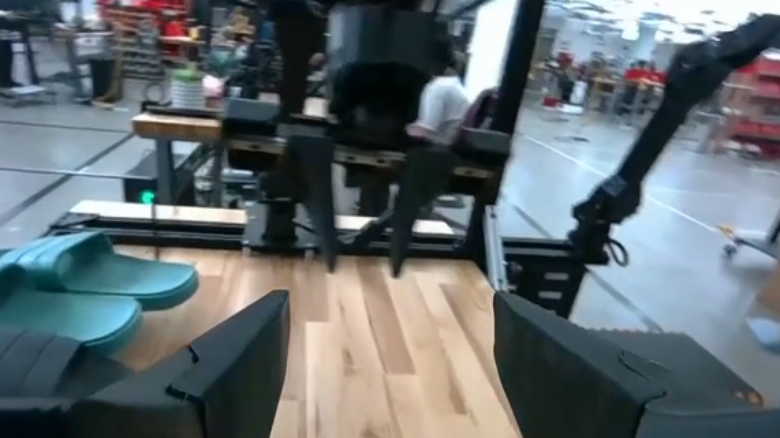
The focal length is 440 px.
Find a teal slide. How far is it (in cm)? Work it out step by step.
Pixel: (74, 265)
Opposite edges: (12, 249), (197, 286)
Span in the image = √((197 − 12)² + (286 − 249)²) = 189 px
Actual span ≈ 20.8 cm
Distance = focal length × actual span ÷ span in the image = 440 × 20.8 ÷ 189 = 48.4 cm
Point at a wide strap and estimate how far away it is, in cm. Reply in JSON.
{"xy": [17, 362], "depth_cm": 34.5}
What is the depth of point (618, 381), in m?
0.064
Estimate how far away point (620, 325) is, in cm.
231.9
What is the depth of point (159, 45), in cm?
533.7
